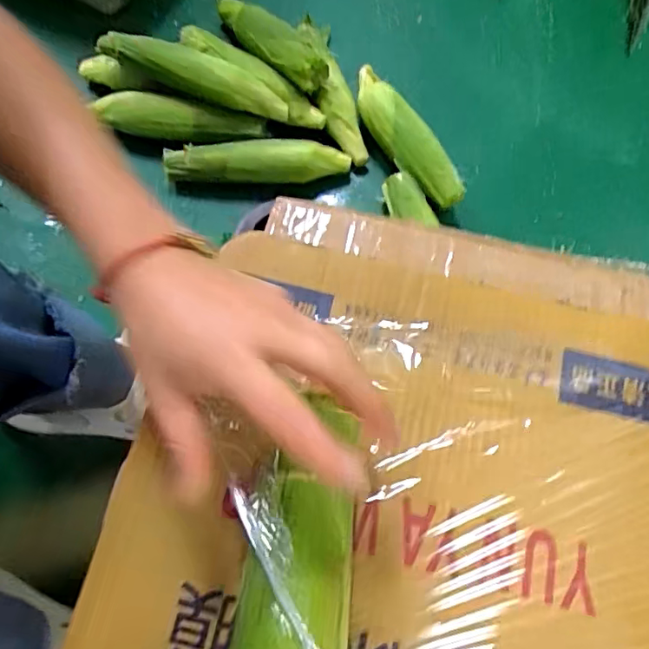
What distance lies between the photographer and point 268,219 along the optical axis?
1.299 feet

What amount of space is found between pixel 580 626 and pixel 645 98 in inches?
31.88

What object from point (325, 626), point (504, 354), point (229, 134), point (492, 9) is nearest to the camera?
point (325, 626)

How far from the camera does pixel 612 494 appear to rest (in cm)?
31.9

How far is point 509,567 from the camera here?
305 mm

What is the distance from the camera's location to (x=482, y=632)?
293mm

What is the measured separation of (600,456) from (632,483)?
0.072ft

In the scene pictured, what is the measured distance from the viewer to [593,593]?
29.8 cm

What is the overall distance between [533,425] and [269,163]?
0.508m

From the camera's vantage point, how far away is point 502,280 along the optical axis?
37.4cm

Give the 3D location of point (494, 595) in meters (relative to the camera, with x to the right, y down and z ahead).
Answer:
(0.093, 0.149, 0.300)

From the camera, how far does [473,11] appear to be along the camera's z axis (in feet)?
2.936

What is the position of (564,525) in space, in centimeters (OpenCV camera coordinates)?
(13.7, 11.4, 31.2)

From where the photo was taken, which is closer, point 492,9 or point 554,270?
point 554,270

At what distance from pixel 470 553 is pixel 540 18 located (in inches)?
34.97

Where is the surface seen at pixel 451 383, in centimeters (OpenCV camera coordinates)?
(8.0, 3.7, 34.3)

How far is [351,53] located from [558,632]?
100.8 centimetres

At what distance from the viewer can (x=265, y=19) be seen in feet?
2.548

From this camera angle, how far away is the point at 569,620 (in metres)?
0.294

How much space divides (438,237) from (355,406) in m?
0.180

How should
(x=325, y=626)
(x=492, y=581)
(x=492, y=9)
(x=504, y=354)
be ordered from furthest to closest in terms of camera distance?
(x=492, y=9)
(x=504, y=354)
(x=492, y=581)
(x=325, y=626)

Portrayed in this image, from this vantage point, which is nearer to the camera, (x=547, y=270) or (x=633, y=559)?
(x=633, y=559)
